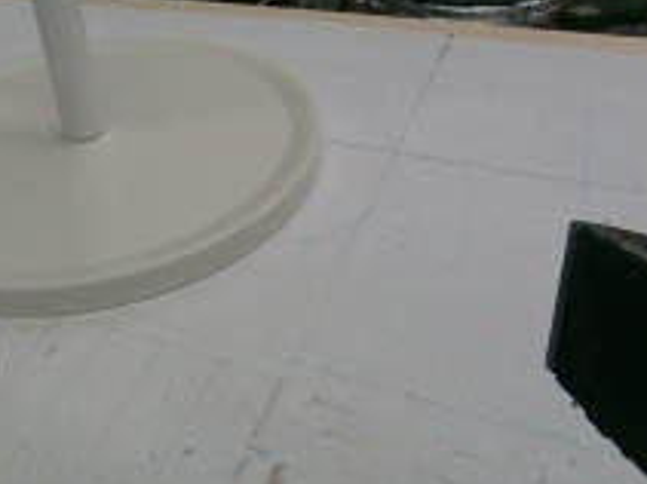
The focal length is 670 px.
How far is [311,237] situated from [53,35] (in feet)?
0.423

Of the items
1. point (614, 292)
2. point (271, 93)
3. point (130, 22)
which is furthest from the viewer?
point (130, 22)

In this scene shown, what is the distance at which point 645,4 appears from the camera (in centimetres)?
195.8

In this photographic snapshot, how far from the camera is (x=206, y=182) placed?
253mm

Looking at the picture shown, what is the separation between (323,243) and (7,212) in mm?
119

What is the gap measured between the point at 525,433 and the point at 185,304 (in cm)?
10.5

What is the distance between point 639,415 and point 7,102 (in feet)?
0.999

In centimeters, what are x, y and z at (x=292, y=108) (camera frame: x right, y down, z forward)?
(-1.4, -5.9, 29.6)

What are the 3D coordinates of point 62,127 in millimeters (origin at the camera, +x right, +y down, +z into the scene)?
(-114, -50, 276)

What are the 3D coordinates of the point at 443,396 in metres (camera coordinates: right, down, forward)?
(0.031, 0.042, 0.193)

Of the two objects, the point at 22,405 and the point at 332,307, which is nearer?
the point at 22,405

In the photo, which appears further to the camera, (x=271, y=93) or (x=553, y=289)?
(x=271, y=93)

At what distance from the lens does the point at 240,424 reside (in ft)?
0.597

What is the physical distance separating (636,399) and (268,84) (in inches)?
9.93

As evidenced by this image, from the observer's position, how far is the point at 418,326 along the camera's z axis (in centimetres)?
21.4

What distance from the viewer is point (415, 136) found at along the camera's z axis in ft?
0.989

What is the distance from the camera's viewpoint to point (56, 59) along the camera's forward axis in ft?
0.835

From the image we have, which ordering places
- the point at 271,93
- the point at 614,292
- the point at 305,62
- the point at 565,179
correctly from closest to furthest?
1. the point at 614,292
2. the point at 565,179
3. the point at 271,93
4. the point at 305,62

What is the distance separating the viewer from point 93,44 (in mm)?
361

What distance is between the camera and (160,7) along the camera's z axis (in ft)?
1.439

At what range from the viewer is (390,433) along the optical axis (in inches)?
7.20

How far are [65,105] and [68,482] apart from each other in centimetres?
16.5
